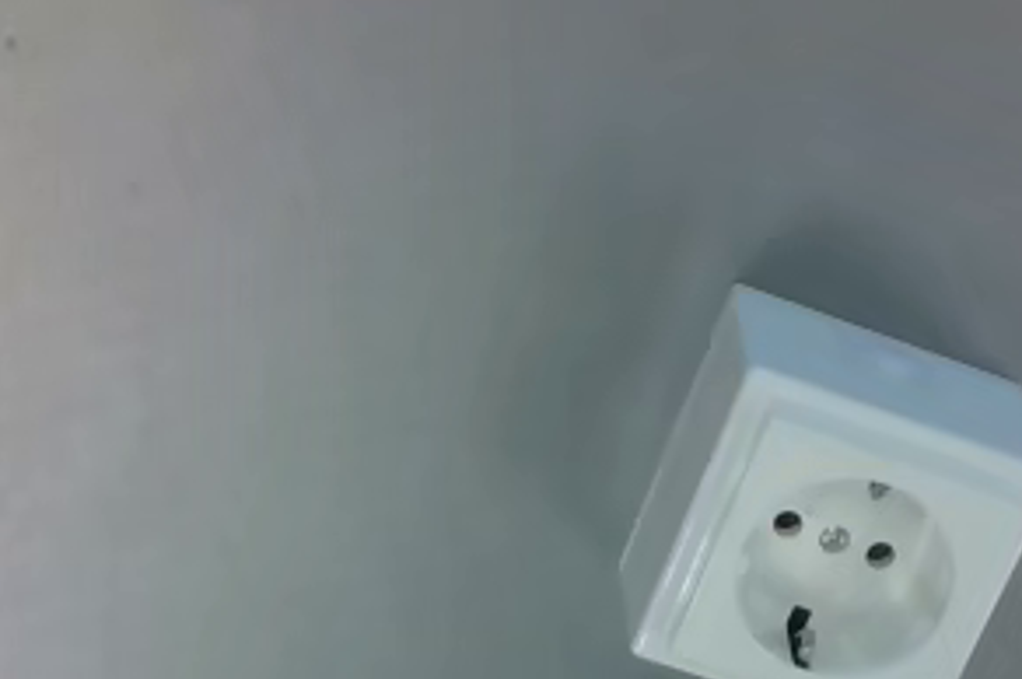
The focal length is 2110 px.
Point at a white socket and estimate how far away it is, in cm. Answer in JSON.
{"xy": [852, 488], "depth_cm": 39.0}
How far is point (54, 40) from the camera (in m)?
0.39
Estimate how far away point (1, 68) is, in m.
0.39
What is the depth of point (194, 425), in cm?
42.4
